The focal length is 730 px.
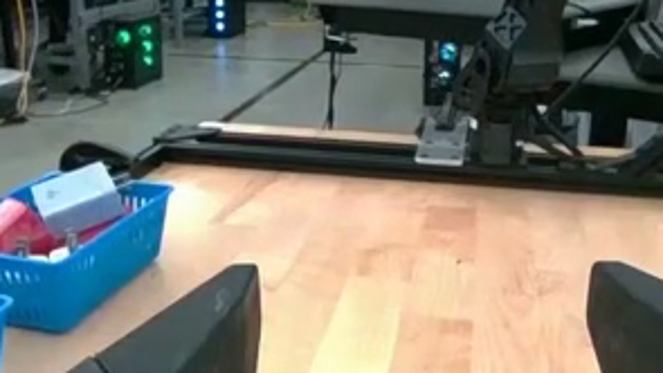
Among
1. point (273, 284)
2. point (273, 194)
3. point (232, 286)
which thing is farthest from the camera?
point (273, 194)

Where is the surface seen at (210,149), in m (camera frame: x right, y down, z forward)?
(-0.136, -0.042, 0.822)

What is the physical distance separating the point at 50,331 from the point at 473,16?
810 millimetres

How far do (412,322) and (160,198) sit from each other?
0.211 metres

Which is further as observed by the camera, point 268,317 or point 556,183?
point 556,183

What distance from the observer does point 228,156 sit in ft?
2.676

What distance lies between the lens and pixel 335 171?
78.7cm

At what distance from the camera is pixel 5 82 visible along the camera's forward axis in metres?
3.732

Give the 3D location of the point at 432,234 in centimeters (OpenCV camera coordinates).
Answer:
(8.8, 4.2, 63.5)

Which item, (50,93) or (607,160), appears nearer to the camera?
(607,160)

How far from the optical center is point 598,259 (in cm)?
58.6

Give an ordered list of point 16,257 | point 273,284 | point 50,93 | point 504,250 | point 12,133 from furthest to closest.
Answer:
point 50,93, point 12,133, point 504,250, point 273,284, point 16,257

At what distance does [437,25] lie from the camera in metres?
1.129

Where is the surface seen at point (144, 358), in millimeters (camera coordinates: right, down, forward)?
(-19, 17, 75)

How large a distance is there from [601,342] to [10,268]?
0.423 m

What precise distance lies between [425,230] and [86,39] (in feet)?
13.503

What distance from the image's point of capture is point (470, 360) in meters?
0.451

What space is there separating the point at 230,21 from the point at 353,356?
17.252 feet

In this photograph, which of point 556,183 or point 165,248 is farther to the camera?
point 556,183

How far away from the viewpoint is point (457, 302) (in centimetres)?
52.2

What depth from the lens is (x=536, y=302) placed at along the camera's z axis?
0.522 m

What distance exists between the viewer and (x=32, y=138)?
3.566 meters

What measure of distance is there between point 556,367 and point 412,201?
0.285 meters
